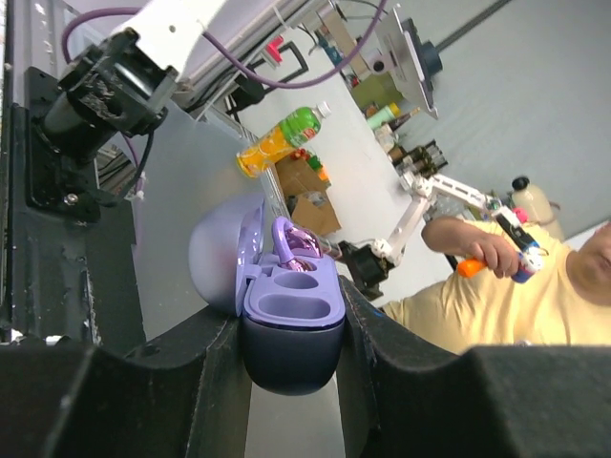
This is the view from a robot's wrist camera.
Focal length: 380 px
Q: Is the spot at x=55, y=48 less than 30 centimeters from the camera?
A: No.
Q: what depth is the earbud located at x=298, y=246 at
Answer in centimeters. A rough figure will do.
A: Roughly 13 centimeters.
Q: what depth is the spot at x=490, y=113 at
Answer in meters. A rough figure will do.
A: It's 2.30 meters away.
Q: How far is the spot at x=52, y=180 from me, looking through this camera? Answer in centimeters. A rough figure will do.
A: Looks like 37 centimeters.
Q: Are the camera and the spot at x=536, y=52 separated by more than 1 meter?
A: Yes.
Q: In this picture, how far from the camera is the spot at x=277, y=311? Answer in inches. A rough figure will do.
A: 4 inches or so.
